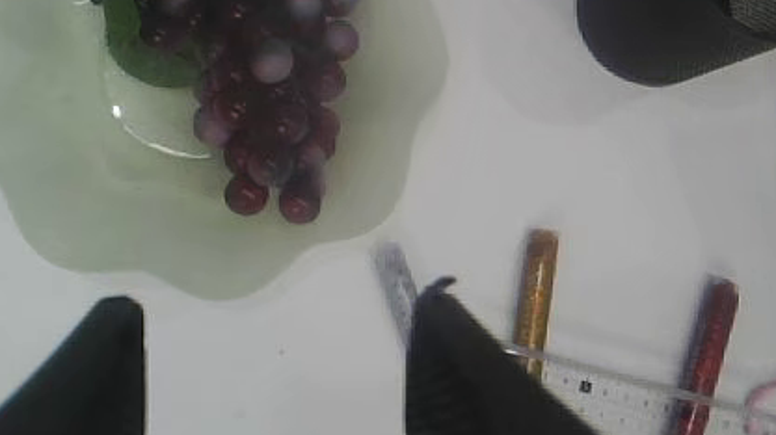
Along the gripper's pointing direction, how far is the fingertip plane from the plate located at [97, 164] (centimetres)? Around 29.0 centimetres to go.
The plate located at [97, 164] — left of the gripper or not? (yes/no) yes
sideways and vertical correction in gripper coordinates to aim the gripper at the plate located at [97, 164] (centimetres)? The sideways and vertical offset from the gripper's axis to the plate located at [97, 164] is 8.0 centimetres to the left and 10.0 centimetres down.
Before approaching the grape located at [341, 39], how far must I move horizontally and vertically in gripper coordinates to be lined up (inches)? Shift 1.2 inches to the right and 1.4 inches down.
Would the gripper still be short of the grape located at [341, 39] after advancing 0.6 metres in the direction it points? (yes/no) no
